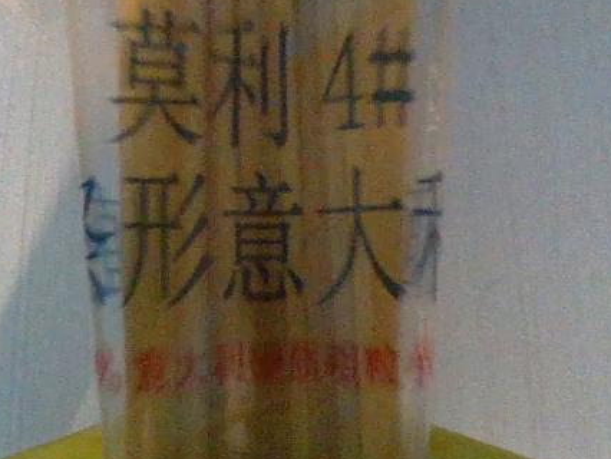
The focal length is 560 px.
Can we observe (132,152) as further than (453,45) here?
No

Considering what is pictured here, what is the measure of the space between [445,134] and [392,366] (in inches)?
3.61

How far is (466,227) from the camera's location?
137 millimetres

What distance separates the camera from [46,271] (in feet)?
0.427

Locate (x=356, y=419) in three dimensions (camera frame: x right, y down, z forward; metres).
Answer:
(0.006, 0.021, 0.062)

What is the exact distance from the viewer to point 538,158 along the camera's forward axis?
142 millimetres

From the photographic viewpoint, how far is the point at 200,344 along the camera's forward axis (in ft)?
0.198

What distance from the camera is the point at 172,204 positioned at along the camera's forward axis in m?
0.060

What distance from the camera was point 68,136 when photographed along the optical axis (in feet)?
0.452

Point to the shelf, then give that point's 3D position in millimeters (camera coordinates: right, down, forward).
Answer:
(578, 181), at (66, -12, 141)

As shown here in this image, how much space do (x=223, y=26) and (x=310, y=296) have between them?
31mm

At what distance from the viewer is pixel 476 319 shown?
0.434 ft

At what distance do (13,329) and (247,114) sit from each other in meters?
0.097

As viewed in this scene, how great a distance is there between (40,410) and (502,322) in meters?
0.108

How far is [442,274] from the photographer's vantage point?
13.4 cm

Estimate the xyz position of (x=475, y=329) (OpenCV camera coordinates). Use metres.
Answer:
(0.039, 0.023, 0.132)

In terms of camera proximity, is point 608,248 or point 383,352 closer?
point 383,352
